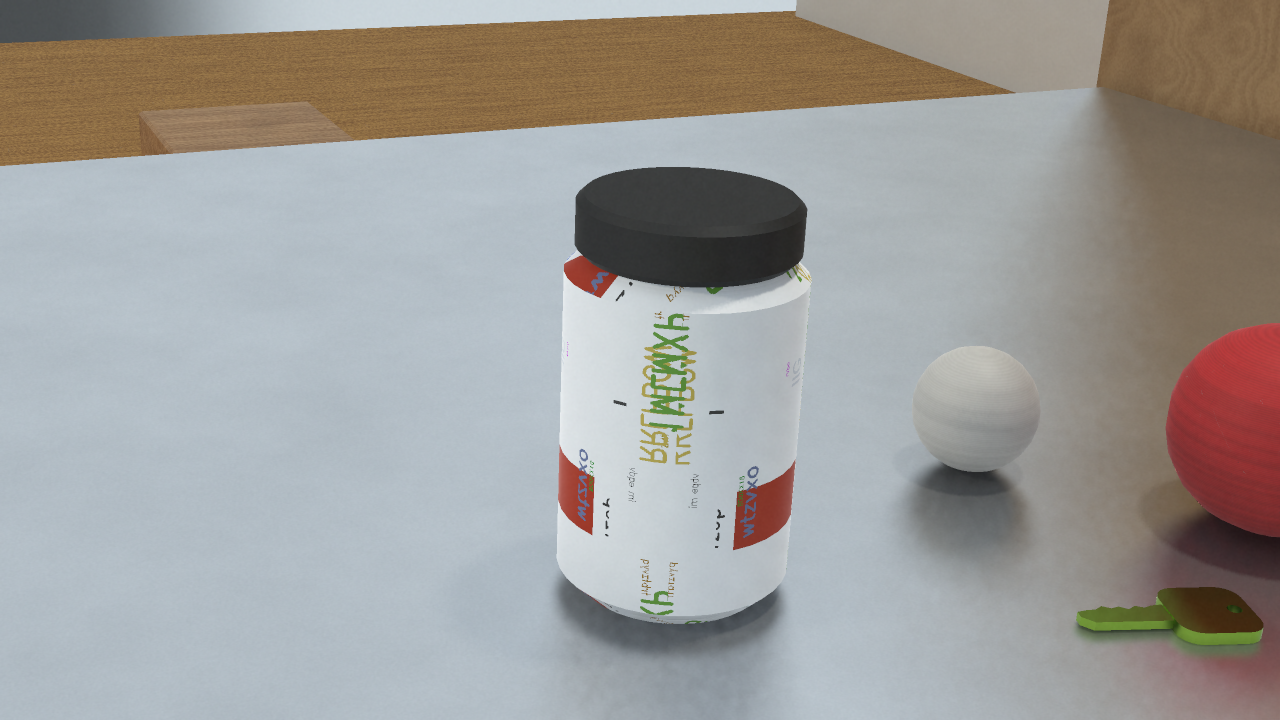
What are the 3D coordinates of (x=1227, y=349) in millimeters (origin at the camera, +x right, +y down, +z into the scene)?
(170, -3, 455)

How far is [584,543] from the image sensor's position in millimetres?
403

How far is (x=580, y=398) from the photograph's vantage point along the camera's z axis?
39.1 centimetres

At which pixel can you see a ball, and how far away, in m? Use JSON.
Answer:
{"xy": [976, 408], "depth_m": 0.477}

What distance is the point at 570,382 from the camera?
1.295 ft

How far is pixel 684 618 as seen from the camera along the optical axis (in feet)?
1.317

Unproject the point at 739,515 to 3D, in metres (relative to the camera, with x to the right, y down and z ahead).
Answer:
(0.025, 0.039, 0.393)

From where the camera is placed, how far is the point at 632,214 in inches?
14.66

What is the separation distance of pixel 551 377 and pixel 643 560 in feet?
0.566

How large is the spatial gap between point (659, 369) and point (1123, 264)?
0.400 metres

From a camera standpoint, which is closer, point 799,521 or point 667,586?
point 667,586

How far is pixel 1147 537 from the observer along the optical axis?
0.463 meters

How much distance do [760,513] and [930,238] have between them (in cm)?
36.6

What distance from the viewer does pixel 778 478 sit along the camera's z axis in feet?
1.308

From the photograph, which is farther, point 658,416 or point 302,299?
point 302,299

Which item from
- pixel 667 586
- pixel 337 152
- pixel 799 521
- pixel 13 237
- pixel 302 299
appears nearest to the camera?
pixel 667 586

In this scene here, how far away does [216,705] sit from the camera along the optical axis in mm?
365

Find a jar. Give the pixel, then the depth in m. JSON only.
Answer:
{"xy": [681, 391], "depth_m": 0.376}

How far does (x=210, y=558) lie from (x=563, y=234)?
1.048ft
